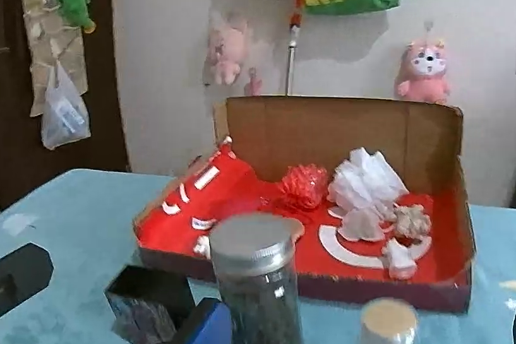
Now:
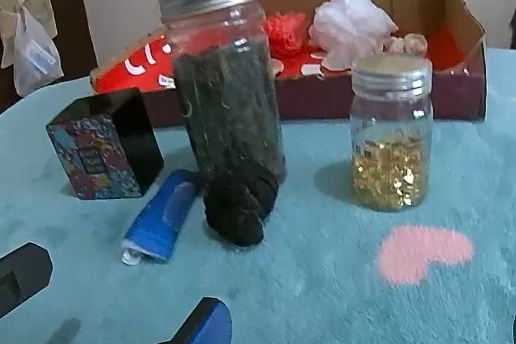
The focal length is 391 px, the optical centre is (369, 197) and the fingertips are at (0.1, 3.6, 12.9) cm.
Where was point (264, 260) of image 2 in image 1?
out of view
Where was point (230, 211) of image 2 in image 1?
out of view
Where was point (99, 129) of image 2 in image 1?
[154, 311]
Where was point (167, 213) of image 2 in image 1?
out of view
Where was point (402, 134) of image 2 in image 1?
out of view
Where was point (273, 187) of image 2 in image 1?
out of view
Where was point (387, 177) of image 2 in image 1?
out of view
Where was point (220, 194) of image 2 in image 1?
out of view
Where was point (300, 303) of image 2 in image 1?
out of view
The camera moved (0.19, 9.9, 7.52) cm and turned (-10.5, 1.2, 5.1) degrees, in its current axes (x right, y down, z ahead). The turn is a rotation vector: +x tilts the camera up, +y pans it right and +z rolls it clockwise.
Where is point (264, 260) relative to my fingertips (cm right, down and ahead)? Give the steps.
In image 1: out of view, so can't triangulate
Estimated depth ≈ 18.6 cm
Right of the camera ≈ -5.2 cm
Down from the camera ≈ 3.1 cm
From the fingertips = (right, down, depth) − fingertips = (-5.2, 3.1, 18.6) − (0.1, 3.6, 12.9) = (-5.3, -0.5, 5.7) cm
Would closing now pinch that exact spot? no
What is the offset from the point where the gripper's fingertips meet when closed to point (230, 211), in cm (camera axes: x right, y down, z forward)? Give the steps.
In image 1: out of view, so can't triangulate
Estimated depth ≈ 18.3 cm
Right of the camera ≈ -6.8 cm
Down from the camera ≈ 0.7 cm
From the fingertips = (right, down, depth) − fingertips = (-6.8, 0.7, 18.3) − (0.1, 3.6, 12.9) = (-6.9, -2.9, 5.4) cm
Would closing now pinch that exact spot? no
